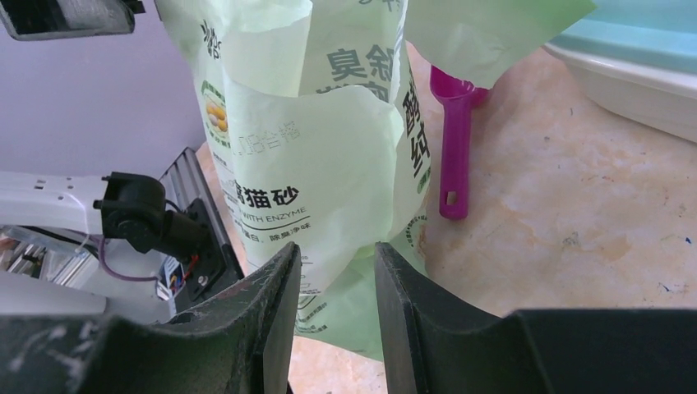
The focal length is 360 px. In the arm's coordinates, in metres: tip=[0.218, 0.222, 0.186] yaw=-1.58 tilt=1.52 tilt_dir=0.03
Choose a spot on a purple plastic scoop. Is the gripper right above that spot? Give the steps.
Purple plastic scoop: pixel (456, 92)
Where the gripper would land: (472, 341)
Offset right in the picture ≈ 0.043 m, after correcting for the viewing angle (in raw pixels, the point is left of the landing spot)
Offset up in the picture ≈ 0.229 m
Picture right, in the arm's axes = (cos(yaw), sin(yaw)) = (cos(-1.58), sin(-1.58)) = (-0.009, -1.000)
Picture up, in the arm's axes = (-sin(yaw), cos(yaw)) = (1.000, -0.009)
Move = offset right × picture right + offset up × picture up = 0.043 × (-0.009, -1.000) + 0.229 × (1.000, -0.009) = (0.229, -0.045) m
New position = tip + move = (0.218, 0.222) + (0.229, -0.045) = (0.447, 0.177) m
Distance to move = √(0.229² + (-0.045)²) = 0.233 m
Lined up (within 0.02 m)? 0.233 ≥ 0.02, so no
